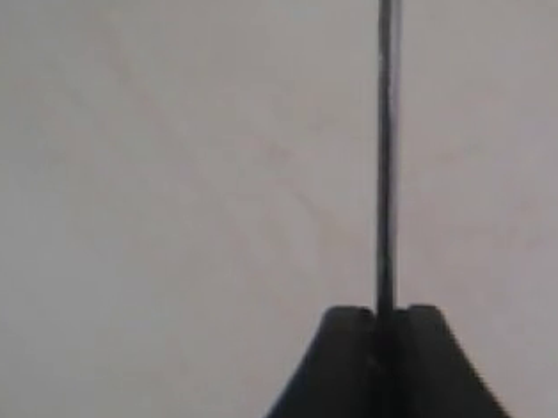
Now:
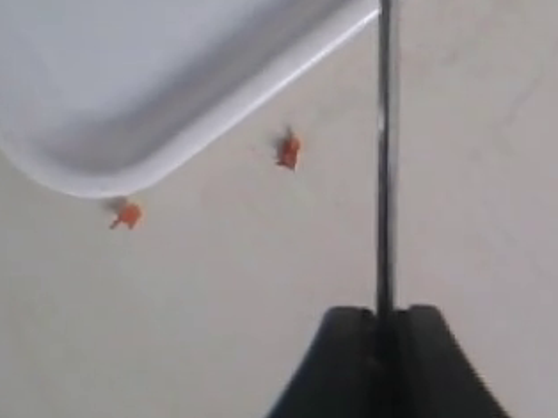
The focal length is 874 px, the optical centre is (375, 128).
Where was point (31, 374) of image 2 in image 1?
[112, 64]
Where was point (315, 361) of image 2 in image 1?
on the gripper
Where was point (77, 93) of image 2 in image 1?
out of view
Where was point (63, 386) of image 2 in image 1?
[149, 78]
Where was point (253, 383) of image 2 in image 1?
[368, 77]
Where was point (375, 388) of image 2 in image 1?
on the gripper
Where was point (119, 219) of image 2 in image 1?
out of view
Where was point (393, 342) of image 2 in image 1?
on the gripper
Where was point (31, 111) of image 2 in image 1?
out of view
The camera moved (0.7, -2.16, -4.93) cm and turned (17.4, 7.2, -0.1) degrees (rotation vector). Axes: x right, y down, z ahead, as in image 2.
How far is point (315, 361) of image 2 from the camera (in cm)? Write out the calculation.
In image 1: it moves with the camera, so can't triangulate
Depth ≈ 9.9 cm
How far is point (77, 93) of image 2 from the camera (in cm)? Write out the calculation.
In image 1: out of view, so can't triangulate
Depth ≈ 23.1 cm
